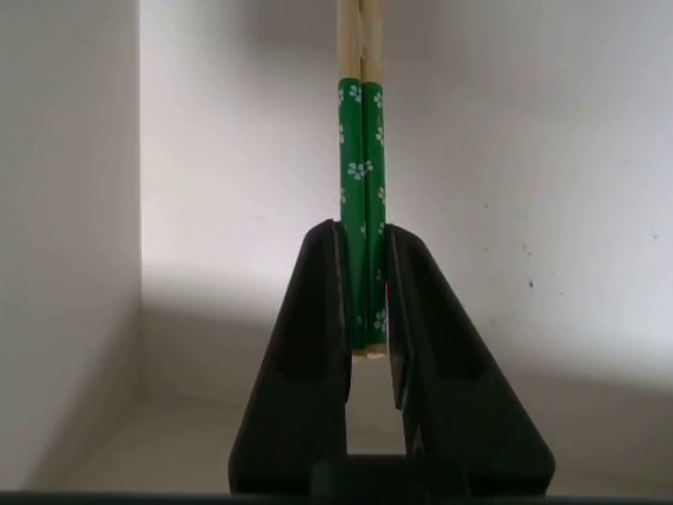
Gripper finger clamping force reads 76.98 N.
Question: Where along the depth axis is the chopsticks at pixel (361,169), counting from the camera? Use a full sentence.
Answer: Seen from the camera, the chopsticks at pixel (361,169) lie at a depth of 0.125 meters.

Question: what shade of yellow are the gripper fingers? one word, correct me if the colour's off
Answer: Black

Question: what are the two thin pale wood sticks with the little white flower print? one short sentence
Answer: They look like a pair of chopsticks.

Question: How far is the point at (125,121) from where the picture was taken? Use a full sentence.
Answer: The distance between the camera and the point at (125,121) comes out to 0.210 meters.

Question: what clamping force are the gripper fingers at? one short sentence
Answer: The gripper fingers are clamping at 76.98 N.

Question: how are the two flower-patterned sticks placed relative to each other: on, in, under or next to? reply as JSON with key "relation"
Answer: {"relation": "next to"}

